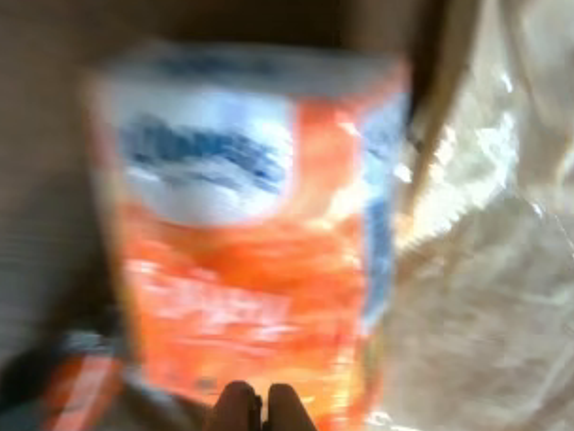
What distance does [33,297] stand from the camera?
165 millimetres

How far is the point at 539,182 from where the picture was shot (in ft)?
0.39

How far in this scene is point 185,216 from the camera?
0.341 feet

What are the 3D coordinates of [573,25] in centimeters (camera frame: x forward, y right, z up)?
(9.3, 4.3, 2.9)

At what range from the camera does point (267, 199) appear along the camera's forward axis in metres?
0.10

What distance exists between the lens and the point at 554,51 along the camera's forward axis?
99 millimetres

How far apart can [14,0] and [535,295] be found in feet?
0.41

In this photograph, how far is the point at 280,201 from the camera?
0.10 metres

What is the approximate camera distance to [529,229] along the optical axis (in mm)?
127

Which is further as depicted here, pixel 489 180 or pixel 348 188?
pixel 489 180

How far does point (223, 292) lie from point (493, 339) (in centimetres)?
6.4

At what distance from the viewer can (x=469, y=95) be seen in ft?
0.37

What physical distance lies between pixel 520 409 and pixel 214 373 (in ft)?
0.23

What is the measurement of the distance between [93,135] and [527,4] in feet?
0.31

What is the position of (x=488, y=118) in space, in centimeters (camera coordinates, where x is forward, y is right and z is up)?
(11.6, 3.7, 1.8)

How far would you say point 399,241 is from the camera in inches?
5.32

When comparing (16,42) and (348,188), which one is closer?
(348,188)

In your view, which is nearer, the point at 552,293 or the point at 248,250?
the point at 248,250

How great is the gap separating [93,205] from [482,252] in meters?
0.09

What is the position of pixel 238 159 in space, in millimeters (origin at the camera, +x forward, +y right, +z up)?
(97, -8, 9)

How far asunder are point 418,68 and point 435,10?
0.01m
